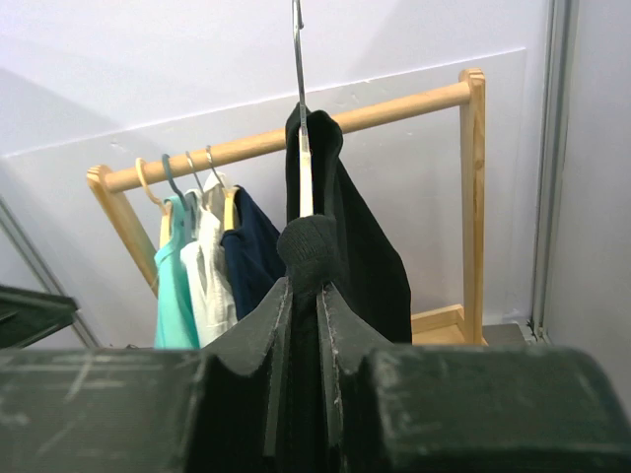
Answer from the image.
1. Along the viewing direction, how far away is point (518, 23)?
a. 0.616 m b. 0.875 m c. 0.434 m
a. 0.616 m
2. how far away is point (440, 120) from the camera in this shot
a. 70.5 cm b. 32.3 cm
a. 70.5 cm
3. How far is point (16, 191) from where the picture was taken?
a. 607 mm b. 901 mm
b. 901 mm
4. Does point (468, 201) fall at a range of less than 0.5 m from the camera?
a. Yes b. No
b. No
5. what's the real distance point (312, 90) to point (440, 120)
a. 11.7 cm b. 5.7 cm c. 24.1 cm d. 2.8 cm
c. 24.1 cm
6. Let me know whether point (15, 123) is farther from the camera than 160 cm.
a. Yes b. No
b. No
